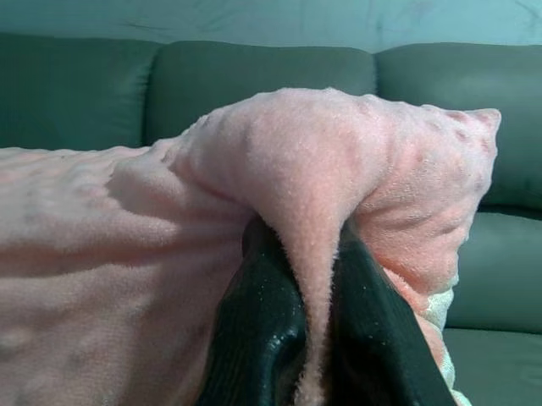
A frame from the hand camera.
- Between pixel (227, 315) and pixel (122, 30), which is further from where the shot was taken?
- Pixel (122, 30).
- i need the depth for pixel (207, 17)
Give it in cm. Round it.
- 91 cm.
- camera to pixel (2, 246) distance pls
Give it in cm. Round it.
- 11 cm.
